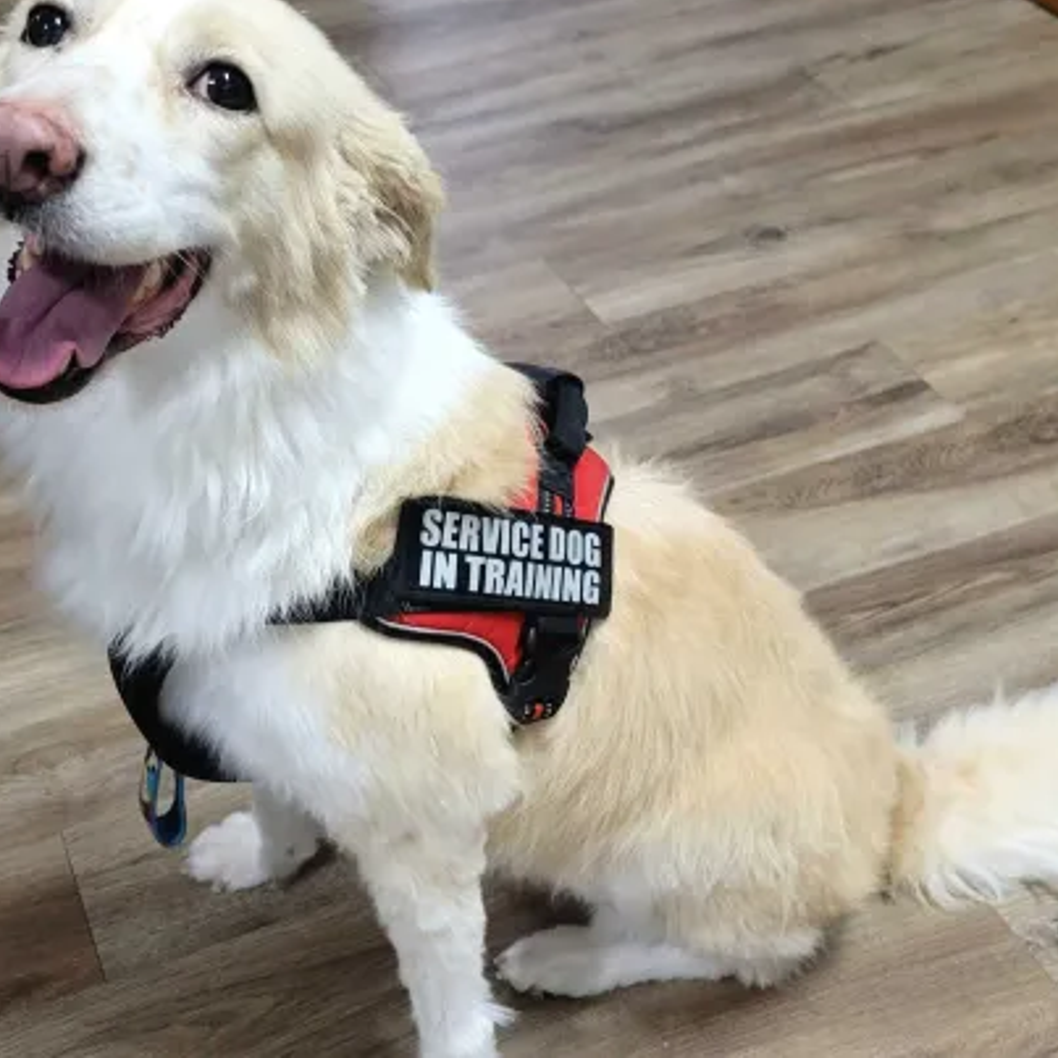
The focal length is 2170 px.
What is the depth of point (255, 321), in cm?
117.0
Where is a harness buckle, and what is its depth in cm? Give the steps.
Pixel: (544, 668)
Edges: (523, 723), (565, 618)
Size in the image = √((565 − 523)² + (723 − 618)²) = 113 px
True size ≈ 6.6 cm
Distance = focal length × true size / size in the image = 2170 × 6.6 / 113 = 126.7 cm
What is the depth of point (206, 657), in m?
1.23
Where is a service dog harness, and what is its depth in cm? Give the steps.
Pixel: (447, 597)
Edges: (143, 770), (610, 492)
Size in the image = √((610 − 143)² + (770 − 492)²) = 543 px
True size ≈ 31.1 cm
Distance = focal length × true size / size in the image = 2170 × 31.1 / 543 = 124.3 cm
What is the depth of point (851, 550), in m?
1.80
